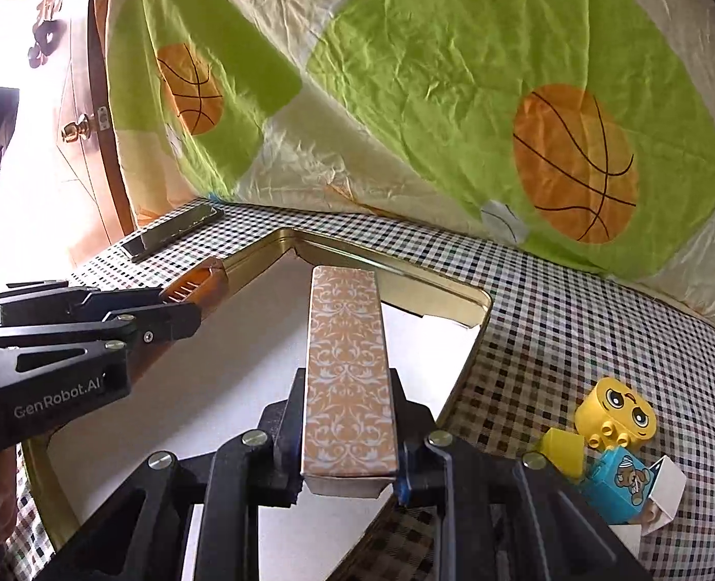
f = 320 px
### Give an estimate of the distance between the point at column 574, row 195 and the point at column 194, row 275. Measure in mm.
~341 mm

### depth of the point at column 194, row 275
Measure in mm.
~164 mm

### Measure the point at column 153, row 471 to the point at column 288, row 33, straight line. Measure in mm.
~409 mm

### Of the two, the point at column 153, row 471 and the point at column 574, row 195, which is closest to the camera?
the point at column 153, row 471

